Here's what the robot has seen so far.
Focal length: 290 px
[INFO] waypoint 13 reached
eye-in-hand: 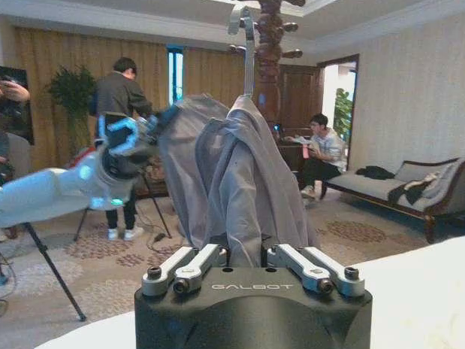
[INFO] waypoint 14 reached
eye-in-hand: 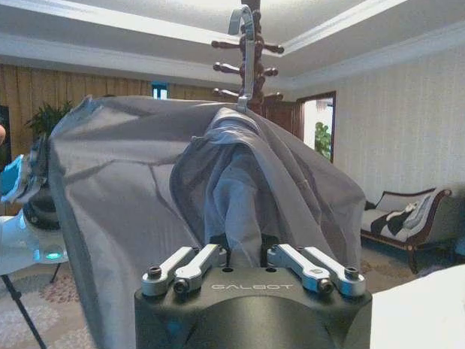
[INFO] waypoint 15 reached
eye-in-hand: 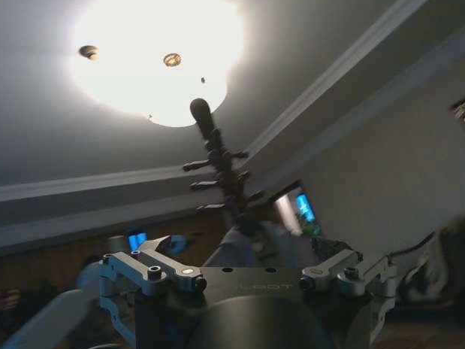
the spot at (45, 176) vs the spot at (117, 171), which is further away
The more distant is the spot at (117, 171).

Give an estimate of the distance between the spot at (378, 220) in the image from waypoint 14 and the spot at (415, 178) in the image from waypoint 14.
0.85 meters or so.

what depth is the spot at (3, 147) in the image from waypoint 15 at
Roughly 2.32 meters.

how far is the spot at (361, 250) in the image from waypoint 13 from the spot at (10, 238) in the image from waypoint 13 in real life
About 3.15 meters.

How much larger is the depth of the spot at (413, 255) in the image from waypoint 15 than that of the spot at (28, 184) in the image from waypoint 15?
Roughly 0.53 meters farther from the camera.

